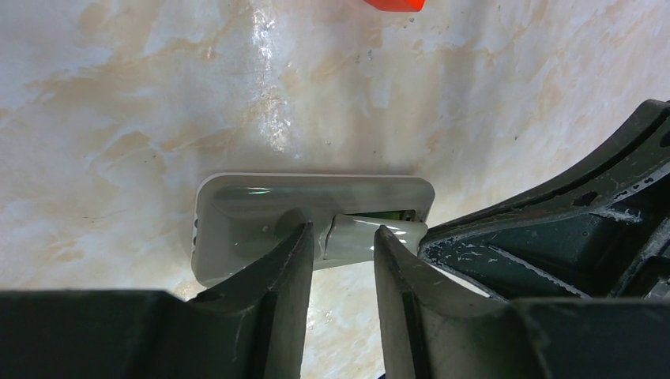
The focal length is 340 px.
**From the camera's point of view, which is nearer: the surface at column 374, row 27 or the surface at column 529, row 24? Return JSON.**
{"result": "surface at column 374, row 27"}

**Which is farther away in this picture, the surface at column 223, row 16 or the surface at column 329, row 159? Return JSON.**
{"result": "surface at column 329, row 159"}

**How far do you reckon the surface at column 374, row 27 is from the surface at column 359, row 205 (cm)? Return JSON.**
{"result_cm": 8}

